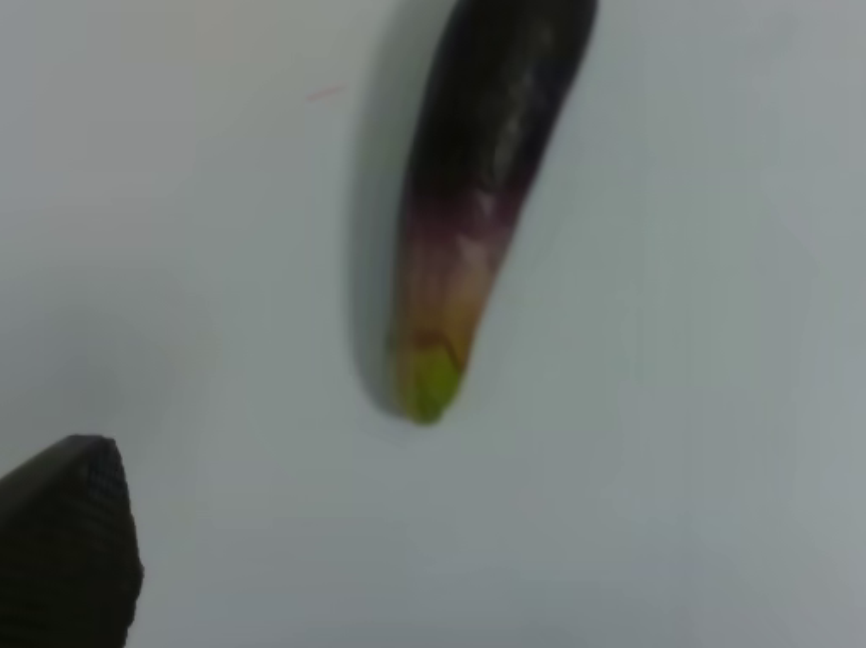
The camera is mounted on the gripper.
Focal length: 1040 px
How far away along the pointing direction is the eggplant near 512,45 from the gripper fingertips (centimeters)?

around 19.7 cm

